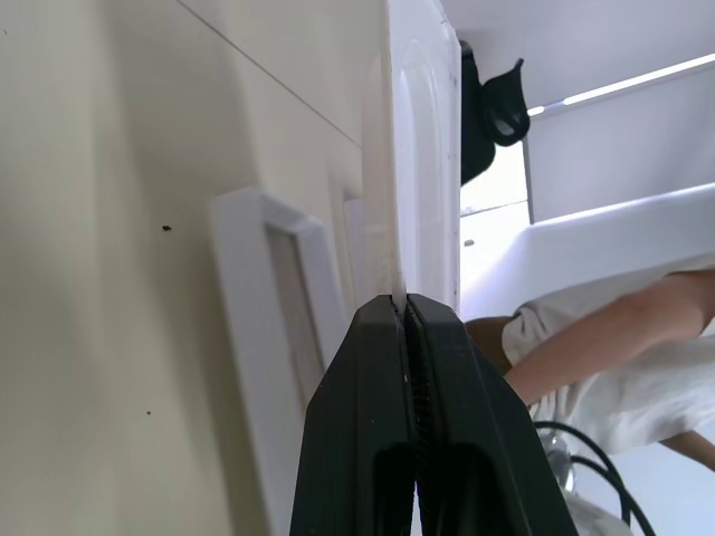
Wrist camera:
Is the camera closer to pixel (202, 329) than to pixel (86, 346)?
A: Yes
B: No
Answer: B
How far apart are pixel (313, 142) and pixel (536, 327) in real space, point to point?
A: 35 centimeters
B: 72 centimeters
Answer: B
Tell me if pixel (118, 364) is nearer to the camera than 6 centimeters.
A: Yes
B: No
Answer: B
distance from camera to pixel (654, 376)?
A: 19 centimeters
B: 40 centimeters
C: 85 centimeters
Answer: C
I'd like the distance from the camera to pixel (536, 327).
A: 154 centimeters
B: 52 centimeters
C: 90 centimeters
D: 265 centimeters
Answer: C
